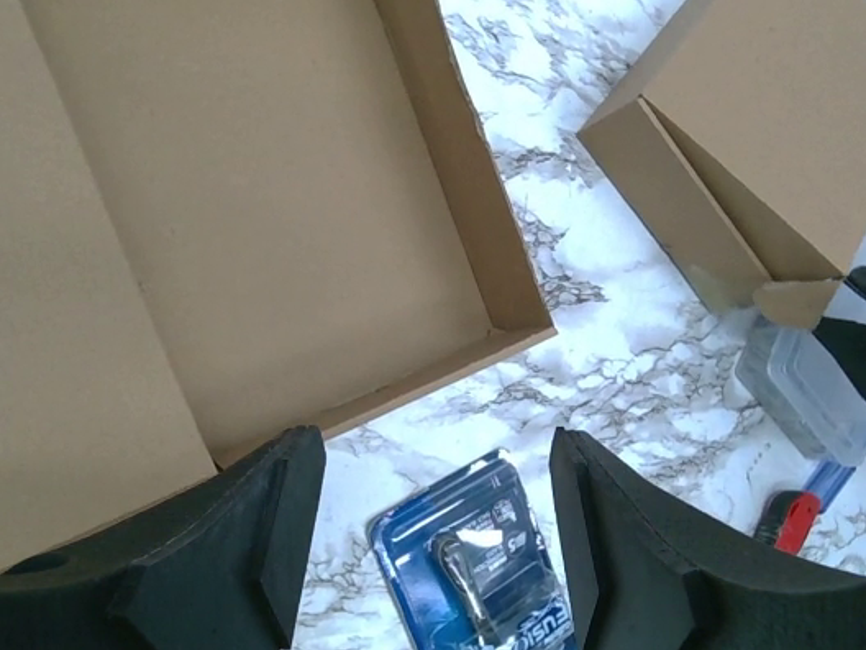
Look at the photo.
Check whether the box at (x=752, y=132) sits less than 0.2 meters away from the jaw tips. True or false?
False
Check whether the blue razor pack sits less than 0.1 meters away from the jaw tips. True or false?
False
